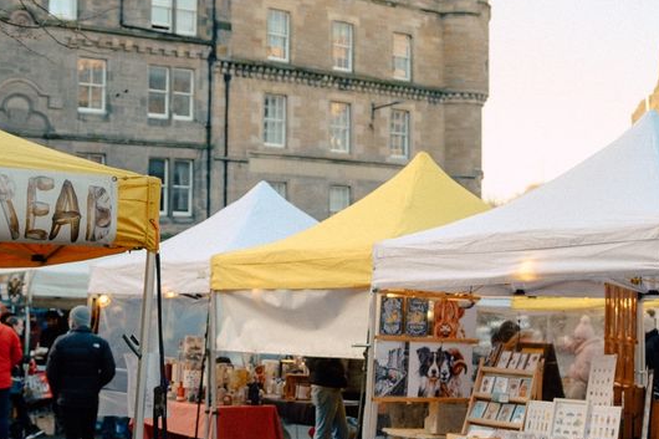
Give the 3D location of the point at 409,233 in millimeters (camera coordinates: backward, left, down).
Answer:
(-10836, -799, 134)

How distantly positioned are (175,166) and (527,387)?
27334 mm

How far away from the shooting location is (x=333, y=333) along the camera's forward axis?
11.4 m

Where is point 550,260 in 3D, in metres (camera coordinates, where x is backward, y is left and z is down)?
(-7.66, -1.56, 0.29)

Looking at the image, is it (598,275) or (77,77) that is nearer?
(598,275)

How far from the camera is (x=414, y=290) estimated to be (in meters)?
9.38

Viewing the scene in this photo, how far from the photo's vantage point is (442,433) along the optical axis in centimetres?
1003

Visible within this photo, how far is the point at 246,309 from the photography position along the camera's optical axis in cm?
1253

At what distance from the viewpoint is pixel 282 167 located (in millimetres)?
37312

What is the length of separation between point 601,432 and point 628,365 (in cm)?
67

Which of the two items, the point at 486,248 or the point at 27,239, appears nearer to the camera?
the point at 27,239

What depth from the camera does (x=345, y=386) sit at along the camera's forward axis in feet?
39.9

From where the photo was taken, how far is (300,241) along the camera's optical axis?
36.9 feet

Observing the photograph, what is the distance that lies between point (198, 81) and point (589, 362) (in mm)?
28356

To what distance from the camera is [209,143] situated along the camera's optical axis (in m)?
35.7

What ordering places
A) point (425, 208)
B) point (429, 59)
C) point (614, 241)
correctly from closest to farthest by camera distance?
point (614, 241) → point (425, 208) → point (429, 59)

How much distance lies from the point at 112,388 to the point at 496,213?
9735 millimetres

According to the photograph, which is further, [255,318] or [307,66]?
[307,66]

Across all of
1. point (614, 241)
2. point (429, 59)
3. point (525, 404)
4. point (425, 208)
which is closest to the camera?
point (614, 241)

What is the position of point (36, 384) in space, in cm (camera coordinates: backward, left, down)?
(-1811, 485, 273)

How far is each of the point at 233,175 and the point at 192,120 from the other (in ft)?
7.57

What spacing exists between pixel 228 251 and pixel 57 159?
7427 mm

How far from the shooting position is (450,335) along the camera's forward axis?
10401 mm
